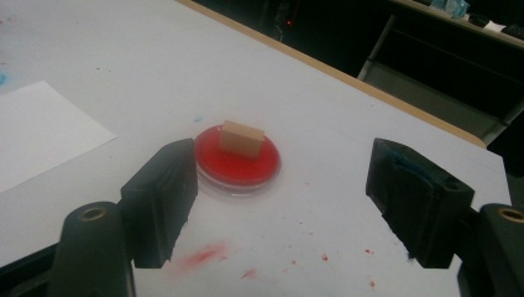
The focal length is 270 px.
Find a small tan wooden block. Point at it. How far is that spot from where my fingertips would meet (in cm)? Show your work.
Where the fingertips would meet: at (282, 164), depth ≈ 11.2 cm
Small tan wooden block: at (241, 136), depth ≈ 22.0 cm
Ahead = object depth − fingertip depth = 22.0 − 11.2 = 10.8 cm
Right of the fingertips ≈ -2.5 cm
Down from the fingertips ≈ -1.6 cm
Distance = √(ahead² + right² + down²) = √(10.8² + (-2.5)² + (-1.6)²) = 11.2 cm
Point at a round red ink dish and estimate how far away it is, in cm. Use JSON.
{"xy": [234, 175], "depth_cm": 21.7}
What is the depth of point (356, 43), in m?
1.633
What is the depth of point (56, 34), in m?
0.347
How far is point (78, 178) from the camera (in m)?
0.197
